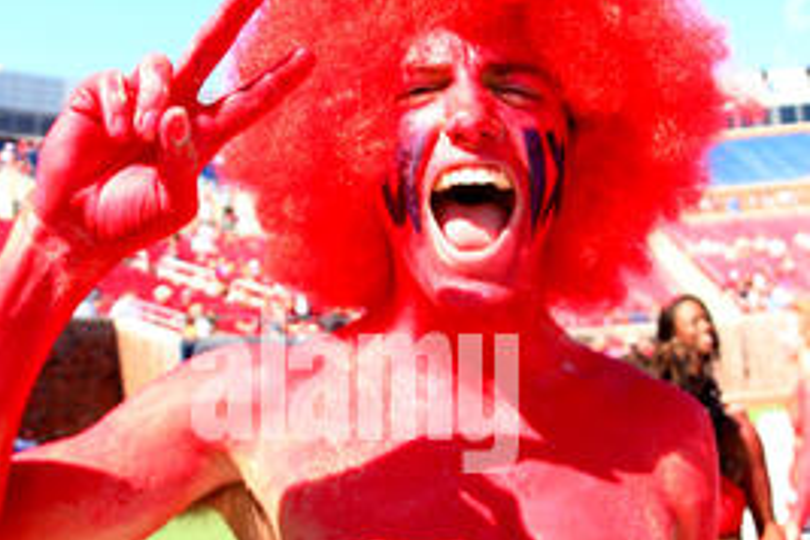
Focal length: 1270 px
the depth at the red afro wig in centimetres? 114.7
